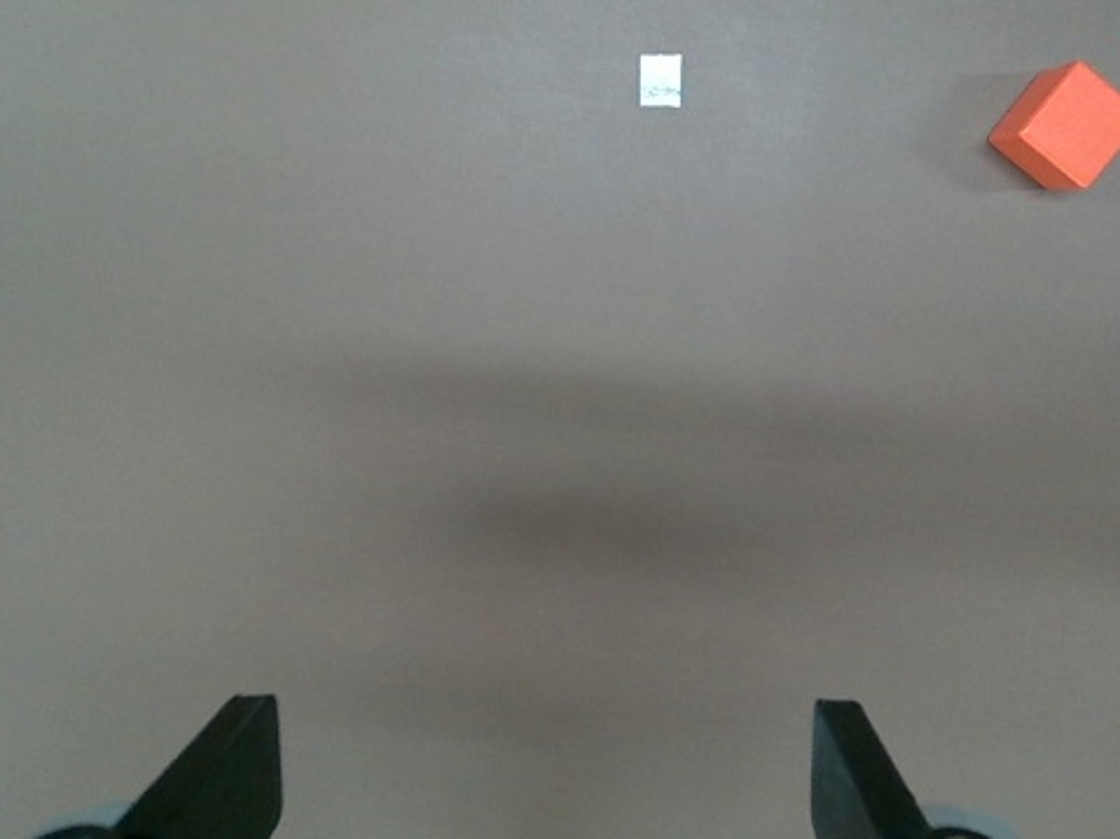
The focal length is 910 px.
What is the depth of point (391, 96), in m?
0.538
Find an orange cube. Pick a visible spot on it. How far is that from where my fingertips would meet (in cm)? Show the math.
Where the fingertips would meet: pixel (549, 719), depth ≈ 16.4 cm
Orange cube: pixel (1069, 122), depth ≈ 48.6 cm
Forward = object depth - fingertip depth = 48.6 - 16.4 = 32.2 cm
Right of the fingertips ≈ 26.1 cm
Down from the fingertips ≈ -20.0 cm
Total distance = √(forward² + right² + down²) = √(32.2² + 26.1² + (-20.0)²) = 46.0 cm
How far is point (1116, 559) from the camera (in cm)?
58.2
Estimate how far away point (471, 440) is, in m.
0.581
